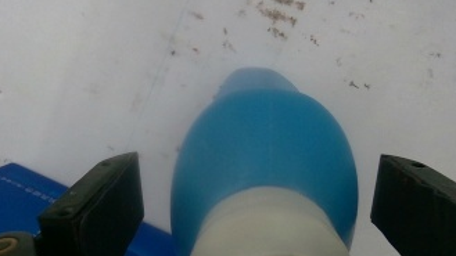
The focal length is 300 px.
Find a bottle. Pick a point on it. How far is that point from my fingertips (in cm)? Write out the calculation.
Where the fingertips would meet: pixel (252, 169), depth ≈ 11.4 cm
Bottle: pixel (265, 194), depth ≈ 6.2 cm
Ahead = object depth − fingertip depth = 6.2 − 11.4 = -5.2 cm
Right of the fingertips ≈ -0.2 cm
Down from the fingertips ≈ 0.2 cm
Straight-line distance = √(ahead² + right² + down²) = √((-5.2)² + (-0.2)² + 0.2²) = 5.2 cm
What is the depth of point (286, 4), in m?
0.21
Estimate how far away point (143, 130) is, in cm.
24.6
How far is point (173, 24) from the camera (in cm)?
22.1
